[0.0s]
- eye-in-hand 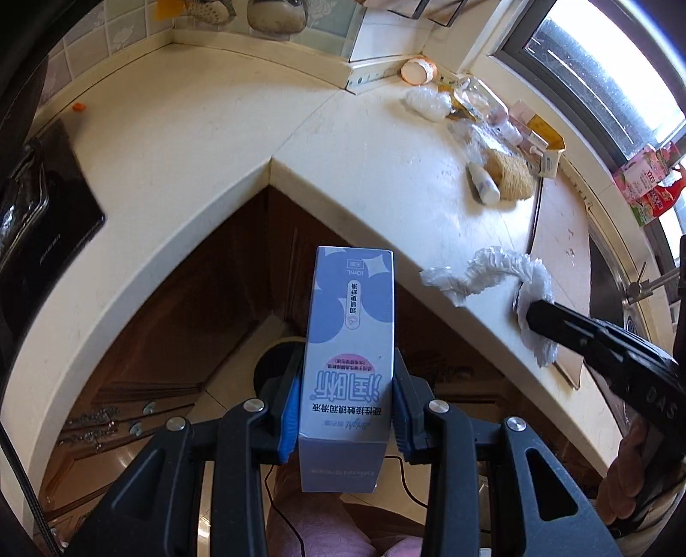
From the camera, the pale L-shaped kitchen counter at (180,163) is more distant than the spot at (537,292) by 8 cm.
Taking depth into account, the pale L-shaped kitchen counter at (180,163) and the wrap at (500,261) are 28 cm apart.
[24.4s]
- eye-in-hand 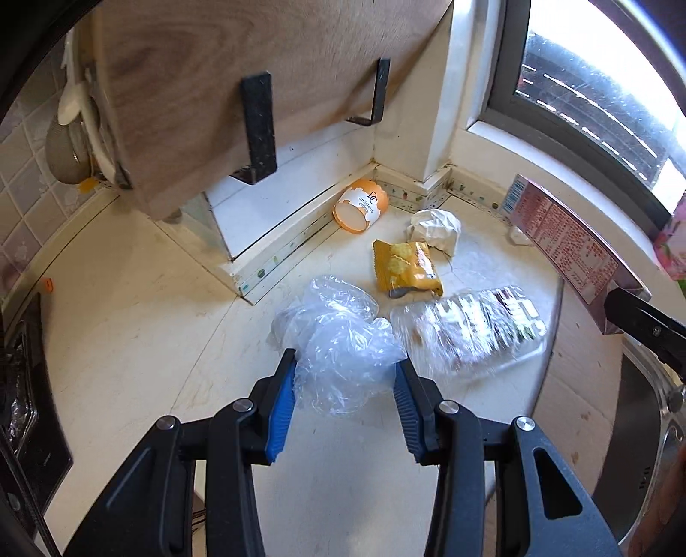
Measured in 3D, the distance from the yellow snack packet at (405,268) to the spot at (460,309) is 7 cm.
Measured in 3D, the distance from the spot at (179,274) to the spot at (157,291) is 4 cm.
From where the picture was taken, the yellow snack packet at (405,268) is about 25 cm away.
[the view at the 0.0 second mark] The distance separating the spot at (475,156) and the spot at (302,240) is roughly 26 cm.
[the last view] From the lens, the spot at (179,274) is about 30 cm away.
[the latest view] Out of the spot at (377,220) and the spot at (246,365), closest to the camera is the spot at (246,365).
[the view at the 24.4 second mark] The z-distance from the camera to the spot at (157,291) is 28 cm.
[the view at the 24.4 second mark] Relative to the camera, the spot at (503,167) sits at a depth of 33 cm.
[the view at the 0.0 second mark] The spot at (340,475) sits 9 cm from the camera.
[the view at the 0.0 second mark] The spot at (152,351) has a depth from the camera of 29 cm.
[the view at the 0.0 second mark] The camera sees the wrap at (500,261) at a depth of 14 cm.
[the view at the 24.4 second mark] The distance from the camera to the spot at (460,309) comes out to 24 cm.
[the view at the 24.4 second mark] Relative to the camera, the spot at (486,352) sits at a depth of 21 cm.
